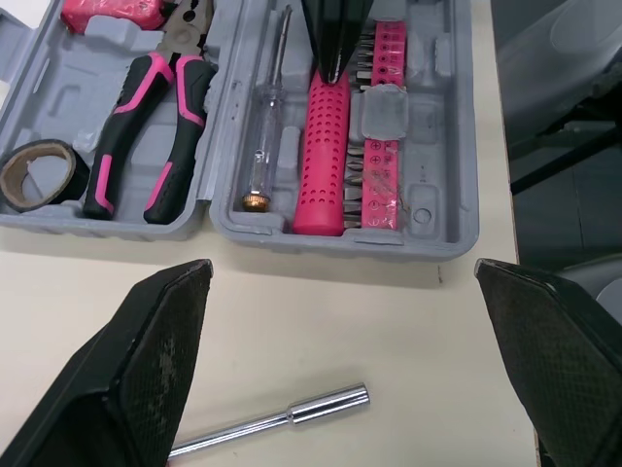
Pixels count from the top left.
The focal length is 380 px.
**How far does the camera sit from the surface at (317, 429) in cm?**
16.7 centimeters, roughly.

**Say the depth of the surface at (185, 320). Use cm.**
About 8.0 centimeters from the camera.

**What's the z-distance of the surface at (401, 23) from the camera in cm?**
The surface at (401, 23) sits about 21.1 centimeters away.

**So how far away from us is the surface at (272, 254) in this picture in cm?**
19.1 centimeters, roughly.

